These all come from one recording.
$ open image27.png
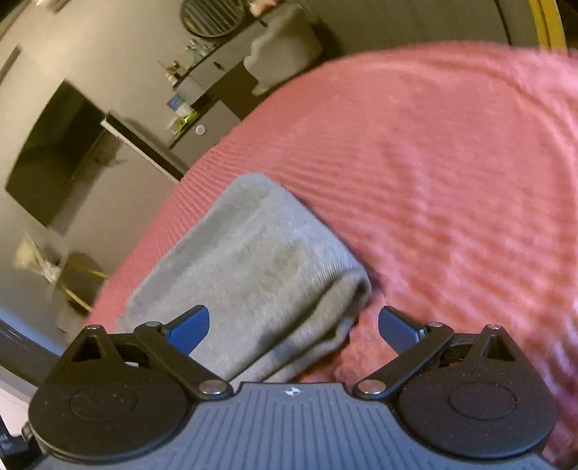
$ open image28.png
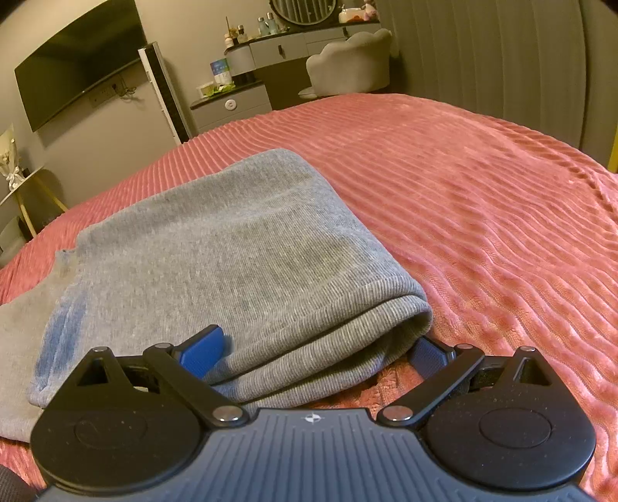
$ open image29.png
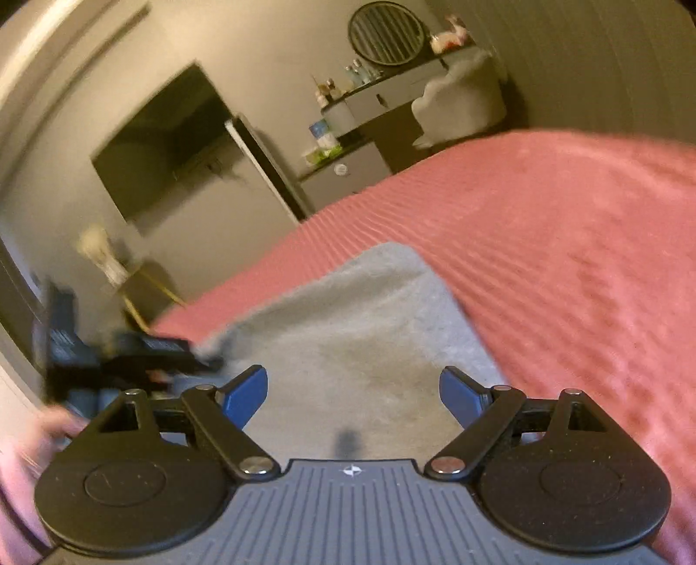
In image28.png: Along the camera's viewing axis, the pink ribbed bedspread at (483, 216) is 20 centimetres out.
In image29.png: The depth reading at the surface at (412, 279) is 26 centimetres.
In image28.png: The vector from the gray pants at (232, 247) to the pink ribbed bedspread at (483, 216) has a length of 20 centimetres.
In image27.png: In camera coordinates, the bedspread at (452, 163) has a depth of 18 centimetres.
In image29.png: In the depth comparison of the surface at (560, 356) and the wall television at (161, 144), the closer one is the surface at (560, 356).
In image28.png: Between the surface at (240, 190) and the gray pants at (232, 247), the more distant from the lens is the surface at (240, 190).
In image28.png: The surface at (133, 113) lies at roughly 138 centimetres from the camera.
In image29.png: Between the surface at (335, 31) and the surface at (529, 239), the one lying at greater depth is the surface at (335, 31).
